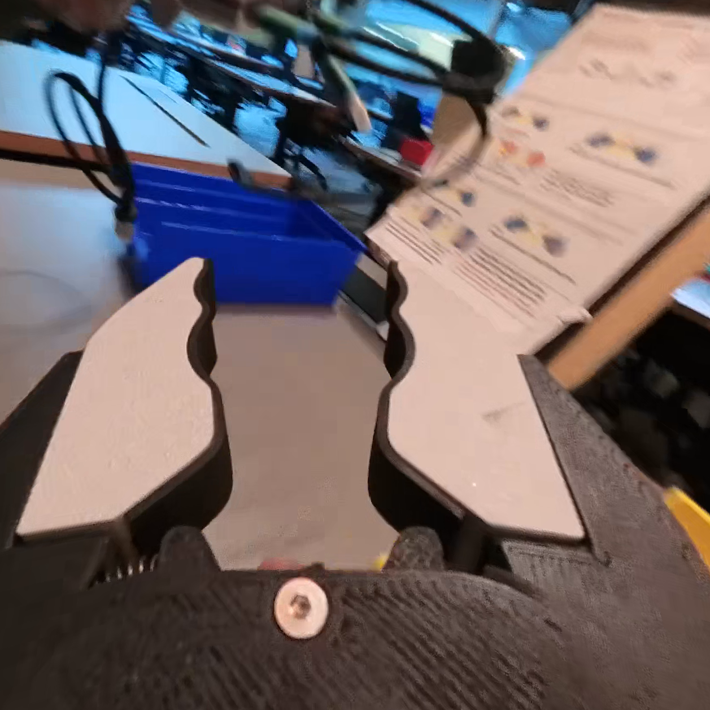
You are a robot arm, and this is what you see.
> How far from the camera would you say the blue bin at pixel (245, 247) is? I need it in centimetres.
50.9
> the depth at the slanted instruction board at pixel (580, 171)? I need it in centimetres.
51.1
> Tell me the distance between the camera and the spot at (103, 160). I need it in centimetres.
74.3
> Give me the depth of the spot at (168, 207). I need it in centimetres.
61.8
